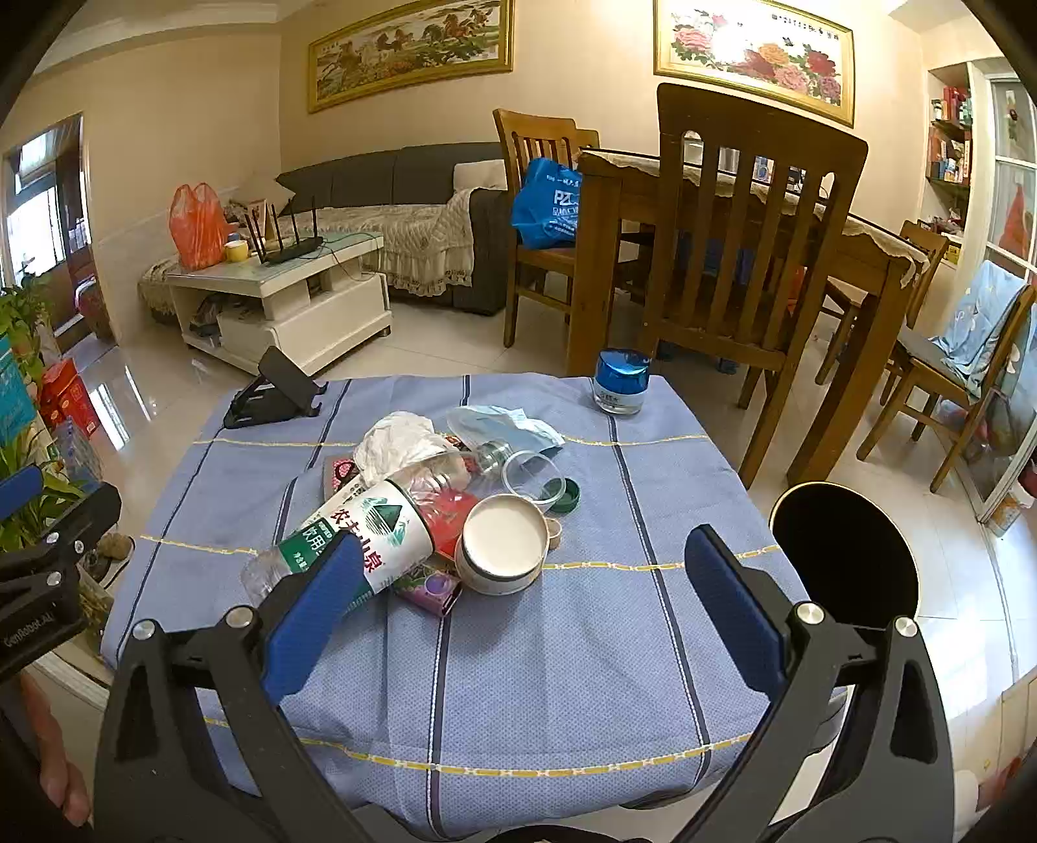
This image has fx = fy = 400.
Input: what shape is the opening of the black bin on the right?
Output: The bin's opening is round.
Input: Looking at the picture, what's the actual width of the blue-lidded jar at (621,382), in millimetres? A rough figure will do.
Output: ~67mm.
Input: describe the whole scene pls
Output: A two-jaw gripper with blue pads faces a table covered in a blue striped cloth, with a pile of mixed rubbish in the middle, including a plastic bottle and crumpled tissue. Behind it is a tiled living room with a sofa, a low white table, wooden dining furniture and two framed pictures on the wall. A black bin stands to the right of the cloth-covered table.
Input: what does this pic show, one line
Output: A gripper in front of a cloth-covered table with a pile of litter on it, in a home living and dining area.
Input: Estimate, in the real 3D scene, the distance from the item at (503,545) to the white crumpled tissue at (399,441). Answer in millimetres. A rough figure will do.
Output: ~152mm.
